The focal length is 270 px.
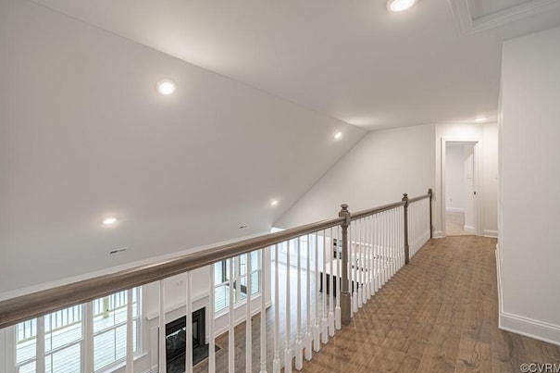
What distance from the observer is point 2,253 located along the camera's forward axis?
3282 millimetres

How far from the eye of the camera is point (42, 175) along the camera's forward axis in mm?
2686

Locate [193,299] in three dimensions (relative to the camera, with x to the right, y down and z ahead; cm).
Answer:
(-189, 248, 595)

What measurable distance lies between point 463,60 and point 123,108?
329cm

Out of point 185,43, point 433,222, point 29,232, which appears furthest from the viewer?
point 433,222

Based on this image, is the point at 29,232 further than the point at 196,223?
No

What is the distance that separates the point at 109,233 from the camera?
13.3 feet

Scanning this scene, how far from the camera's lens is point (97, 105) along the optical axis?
2.43 m

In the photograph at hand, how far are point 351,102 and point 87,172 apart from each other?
341cm

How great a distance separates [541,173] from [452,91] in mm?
1832

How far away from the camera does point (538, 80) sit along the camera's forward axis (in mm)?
1974

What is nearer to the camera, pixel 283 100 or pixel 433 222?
pixel 283 100

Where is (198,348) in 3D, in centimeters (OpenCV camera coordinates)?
(-182, 362, 608)

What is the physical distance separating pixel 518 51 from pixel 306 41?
1.67 metres

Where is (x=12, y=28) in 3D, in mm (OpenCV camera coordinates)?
(-1763, -1045, 1767)

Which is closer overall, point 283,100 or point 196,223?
point 283,100

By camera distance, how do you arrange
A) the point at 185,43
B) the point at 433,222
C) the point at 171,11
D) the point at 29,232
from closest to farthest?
the point at 171,11 < the point at 185,43 < the point at 29,232 < the point at 433,222

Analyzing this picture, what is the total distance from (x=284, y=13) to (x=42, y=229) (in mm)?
3699

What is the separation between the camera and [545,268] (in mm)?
1974

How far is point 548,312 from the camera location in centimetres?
198

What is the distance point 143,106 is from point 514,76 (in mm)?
3268

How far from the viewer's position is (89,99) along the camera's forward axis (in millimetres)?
2353

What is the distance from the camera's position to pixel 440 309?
99.8 inches
